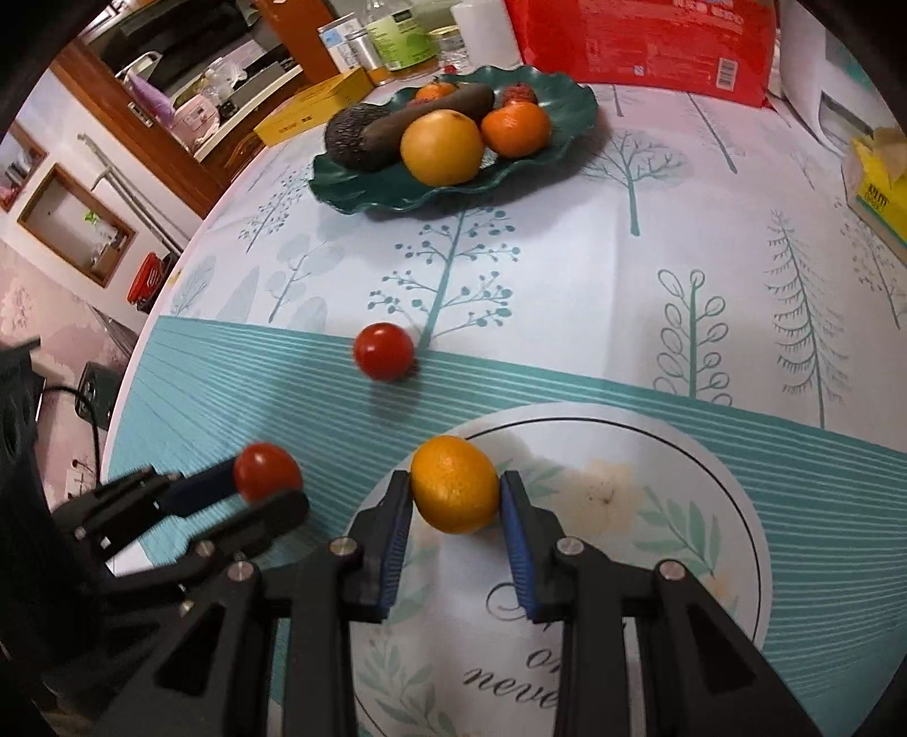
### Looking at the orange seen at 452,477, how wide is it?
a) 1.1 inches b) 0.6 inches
a)

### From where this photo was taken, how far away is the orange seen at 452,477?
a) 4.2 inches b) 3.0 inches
a)

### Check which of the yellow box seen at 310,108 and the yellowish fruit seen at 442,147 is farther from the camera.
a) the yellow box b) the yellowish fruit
a)

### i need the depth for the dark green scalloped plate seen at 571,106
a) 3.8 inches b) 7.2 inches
b)

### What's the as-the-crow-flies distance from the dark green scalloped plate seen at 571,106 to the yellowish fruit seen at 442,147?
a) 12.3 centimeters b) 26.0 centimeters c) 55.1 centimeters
a)

